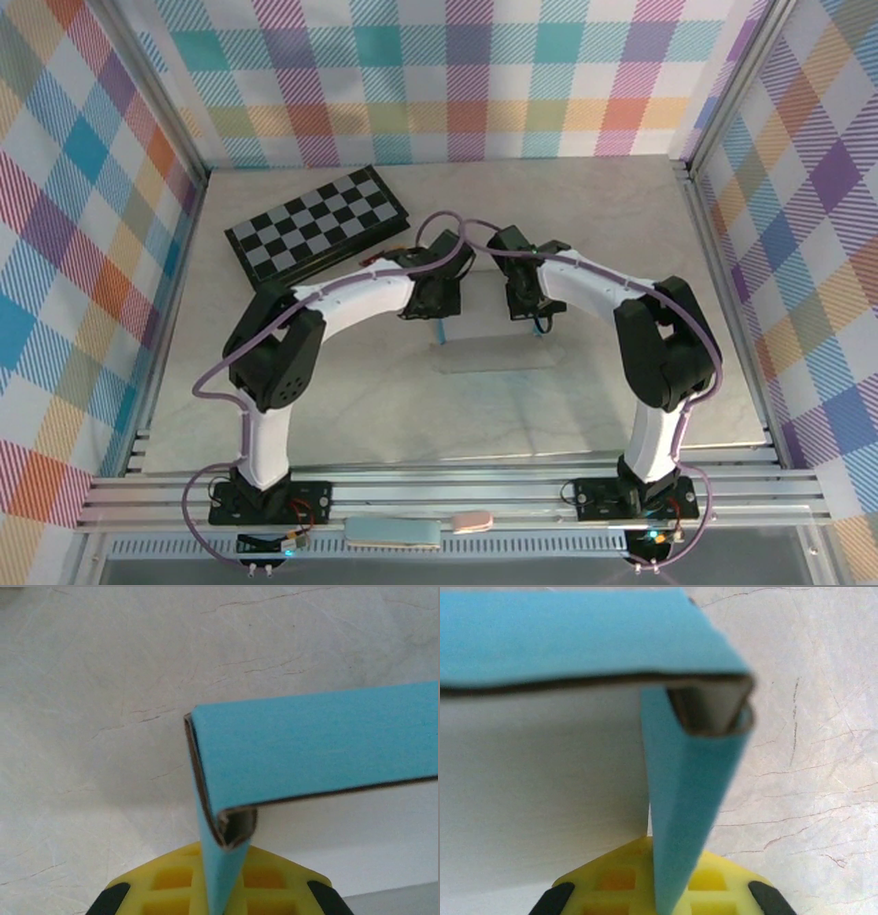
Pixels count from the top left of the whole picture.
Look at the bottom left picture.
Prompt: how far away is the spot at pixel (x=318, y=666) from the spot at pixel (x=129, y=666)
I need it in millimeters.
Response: Looks like 90 millimeters.

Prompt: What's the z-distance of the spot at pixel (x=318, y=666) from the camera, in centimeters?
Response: 13.1 centimeters from the camera.

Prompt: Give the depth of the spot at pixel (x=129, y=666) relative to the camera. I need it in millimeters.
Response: 121 millimeters from the camera.

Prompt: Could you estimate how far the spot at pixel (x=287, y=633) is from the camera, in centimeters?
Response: It's about 12.8 centimeters away.

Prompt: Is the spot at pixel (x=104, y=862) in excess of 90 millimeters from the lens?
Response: Yes.

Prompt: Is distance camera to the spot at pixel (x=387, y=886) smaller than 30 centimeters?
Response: Yes.

